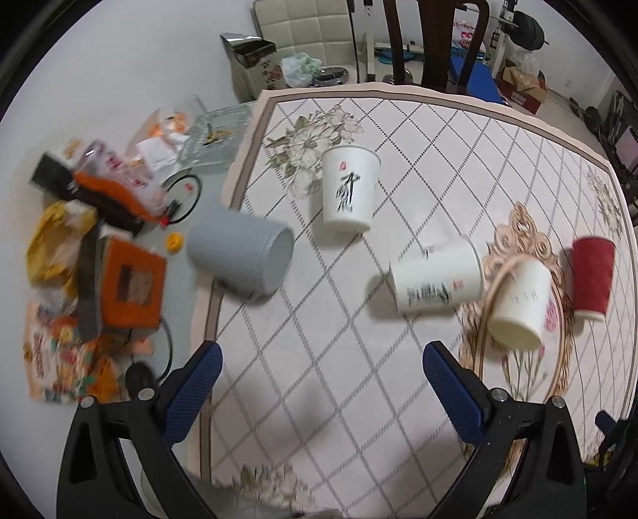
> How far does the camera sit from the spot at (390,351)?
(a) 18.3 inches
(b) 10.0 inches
(b) 10.0 inches
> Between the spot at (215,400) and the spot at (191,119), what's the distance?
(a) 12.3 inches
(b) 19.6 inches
(b) 19.6 inches
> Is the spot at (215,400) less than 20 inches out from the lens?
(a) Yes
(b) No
(a) Yes
